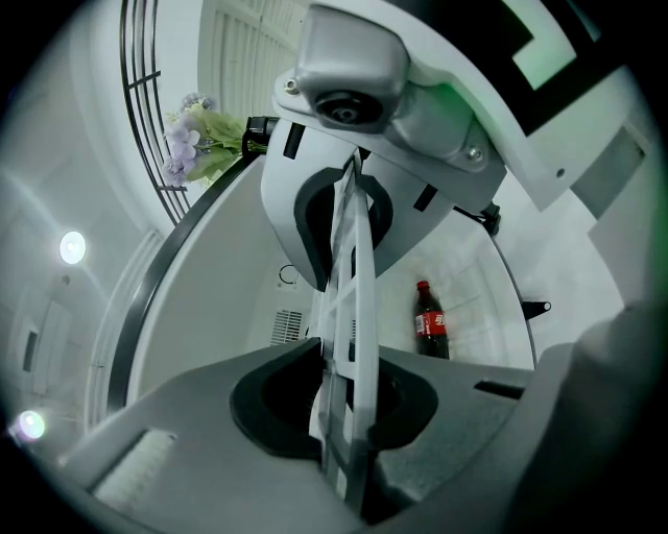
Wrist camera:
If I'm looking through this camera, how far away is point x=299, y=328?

27.2 cm.

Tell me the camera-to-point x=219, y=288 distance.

14.2 cm.

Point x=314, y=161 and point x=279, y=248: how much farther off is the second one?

25.1 cm.

